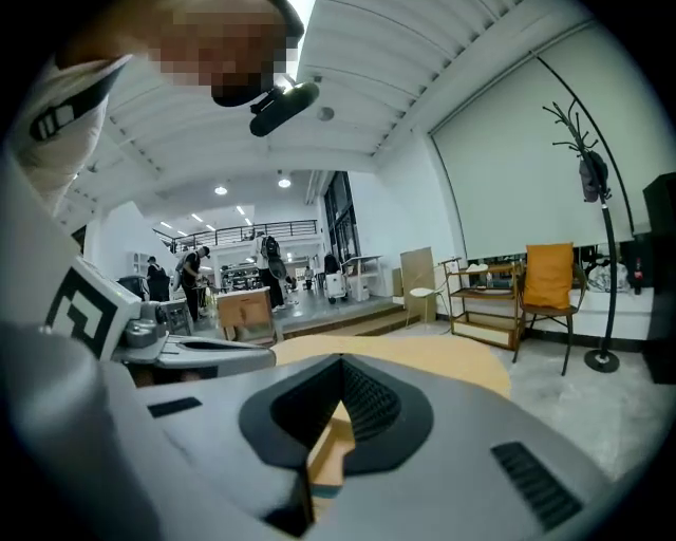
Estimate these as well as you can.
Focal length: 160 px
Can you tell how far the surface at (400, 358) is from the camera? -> approx. 0.55 m
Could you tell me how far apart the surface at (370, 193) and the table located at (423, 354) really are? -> approx. 3.24 m
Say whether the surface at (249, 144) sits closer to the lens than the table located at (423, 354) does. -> no
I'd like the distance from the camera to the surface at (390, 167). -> approx. 2.31 m
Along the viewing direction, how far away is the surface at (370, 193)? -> approx. 3.07 m
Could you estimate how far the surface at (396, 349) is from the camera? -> approx. 0.63 m
